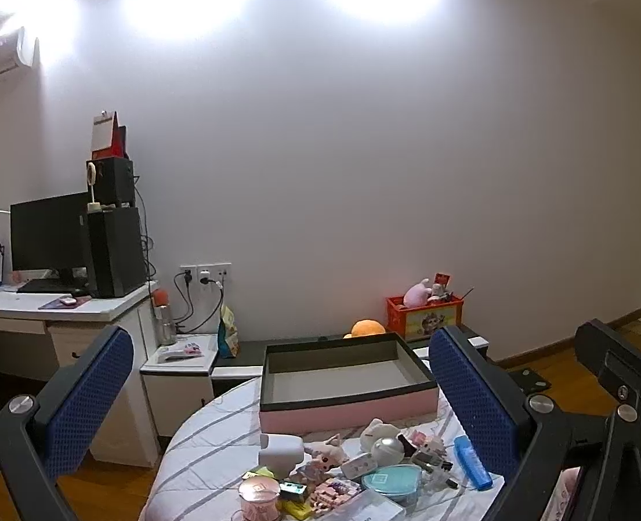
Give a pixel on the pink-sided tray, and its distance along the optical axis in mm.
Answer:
(348, 379), 667 mm

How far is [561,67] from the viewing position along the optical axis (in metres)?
1.670

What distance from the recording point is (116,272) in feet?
4.219

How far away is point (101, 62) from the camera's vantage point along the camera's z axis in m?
1.424

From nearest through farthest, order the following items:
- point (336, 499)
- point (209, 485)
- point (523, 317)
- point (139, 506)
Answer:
1. point (336, 499)
2. point (209, 485)
3. point (139, 506)
4. point (523, 317)

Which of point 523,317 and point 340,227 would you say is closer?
point 340,227

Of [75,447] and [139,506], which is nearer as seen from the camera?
[75,447]

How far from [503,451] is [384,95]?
1769 mm

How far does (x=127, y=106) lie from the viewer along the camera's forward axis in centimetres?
147.9

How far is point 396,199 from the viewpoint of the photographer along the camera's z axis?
1.679m

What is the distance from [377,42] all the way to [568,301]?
6.303 ft

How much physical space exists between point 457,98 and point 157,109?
5.044 feet

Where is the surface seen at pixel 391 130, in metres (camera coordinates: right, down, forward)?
(0.354, -0.619, 1.629)

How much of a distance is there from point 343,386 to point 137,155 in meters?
1.480

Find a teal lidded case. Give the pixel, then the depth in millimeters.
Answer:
(391, 479), 356 millimeters

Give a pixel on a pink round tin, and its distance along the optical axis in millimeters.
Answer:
(259, 501), 310 millimeters

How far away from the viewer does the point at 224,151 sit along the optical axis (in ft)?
5.130

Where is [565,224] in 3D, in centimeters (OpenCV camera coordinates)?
(150.8, -17.4, 180.9)

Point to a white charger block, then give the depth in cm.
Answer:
(281, 452), 37.9 cm

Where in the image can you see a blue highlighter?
[473, 462]

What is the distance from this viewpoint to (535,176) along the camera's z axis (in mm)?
1745

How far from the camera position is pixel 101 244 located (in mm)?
1243
